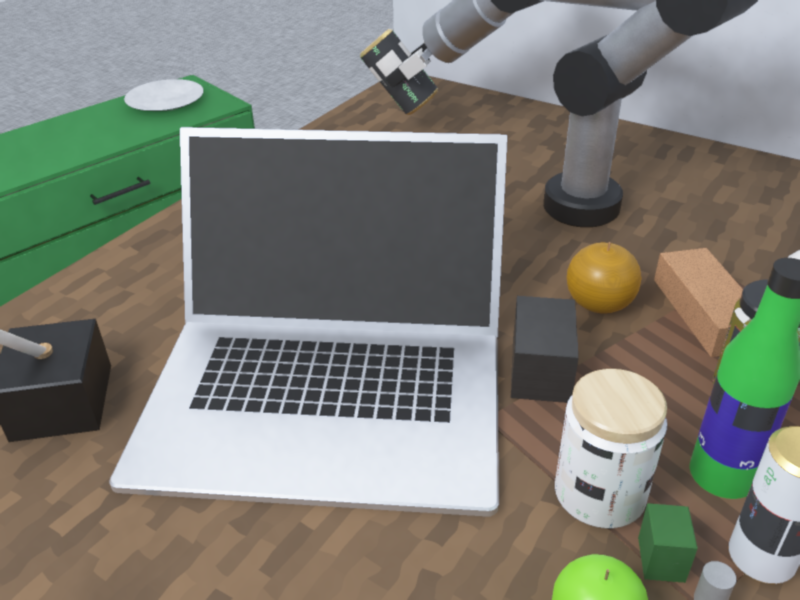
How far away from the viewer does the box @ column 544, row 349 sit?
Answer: Close to 30.4 inches.
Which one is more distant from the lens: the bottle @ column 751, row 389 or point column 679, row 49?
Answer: That's point column 679, row 49.
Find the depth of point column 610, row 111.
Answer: Around 38.9 inches.
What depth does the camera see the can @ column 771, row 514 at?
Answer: Estimated at 23.3 inches.
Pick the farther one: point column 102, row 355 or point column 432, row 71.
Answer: point column 432, row 71
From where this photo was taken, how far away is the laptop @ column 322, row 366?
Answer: Maybe 32.9 inches.
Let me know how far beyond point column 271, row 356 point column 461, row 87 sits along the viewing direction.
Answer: About 23.9 inches.
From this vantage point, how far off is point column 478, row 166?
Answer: 33.1 inches from the camera.
